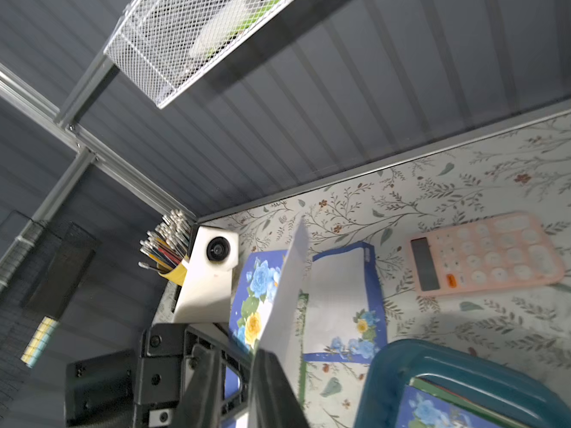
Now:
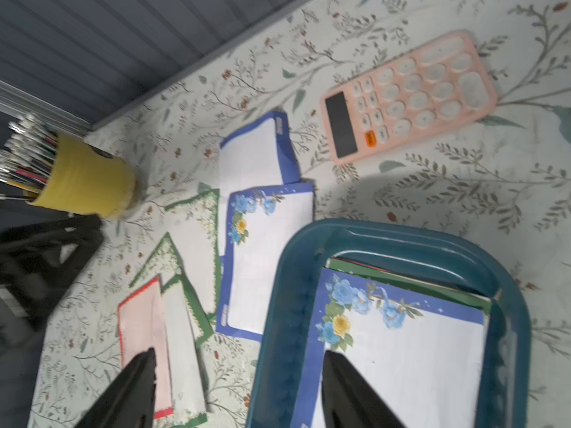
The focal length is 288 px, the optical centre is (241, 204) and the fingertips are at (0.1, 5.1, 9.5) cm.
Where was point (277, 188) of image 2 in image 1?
[363, 304]
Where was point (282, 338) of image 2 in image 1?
out of view
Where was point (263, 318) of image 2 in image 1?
[351, 422]
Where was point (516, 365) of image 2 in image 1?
out of view
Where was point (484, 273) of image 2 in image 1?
[567, 424]
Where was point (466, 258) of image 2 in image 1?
[548, 406]
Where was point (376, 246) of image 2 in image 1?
[459, 376]
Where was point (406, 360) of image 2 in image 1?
out of view
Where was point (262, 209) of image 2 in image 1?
[349, 320]
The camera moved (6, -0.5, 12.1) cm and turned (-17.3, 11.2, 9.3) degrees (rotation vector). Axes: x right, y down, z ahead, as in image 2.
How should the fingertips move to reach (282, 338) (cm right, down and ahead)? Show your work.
Match in image 1: out of view, so can't triangulate
Depth ≈ 26.5 cm
Right of the camera ≈ 3.8 cm
Down from the camera ≈ 11.5 cm
From the fingertips = (right, down, depth) - fingertips = (3.8, 11.5, 26.5) - (0.1, 5.1, 9.5) = (3.7, 6.4, 17.0) cm
Is that point where the fingertips would close? no
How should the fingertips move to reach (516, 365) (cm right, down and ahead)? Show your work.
Match in image 1: out of view, so can't triangulate
Depth ≈ 16.2 cm
Right of the camera ≈ 15.5 cm
Down from the camera ≈ 8.4 cm
From the fingertips = (right, down, depth) - fingertips = (15.5, 8.4, 16.2) - (0.1, 5.1, 9.5) = (15.4, 3.3, 6.7) cm
Is that point where the fingertips would close? no
